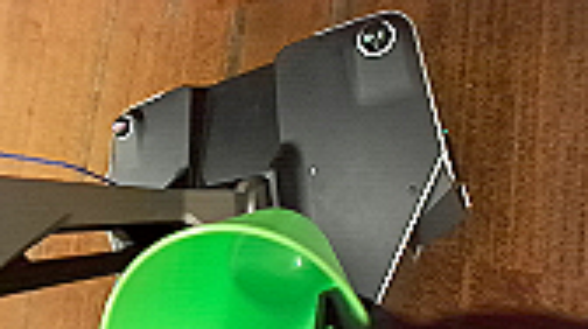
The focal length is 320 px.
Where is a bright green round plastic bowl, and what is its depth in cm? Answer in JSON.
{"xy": [236, 274], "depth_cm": 17.9}
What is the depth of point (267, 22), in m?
0.894
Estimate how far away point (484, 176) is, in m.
0.617
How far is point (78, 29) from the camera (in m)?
1.297
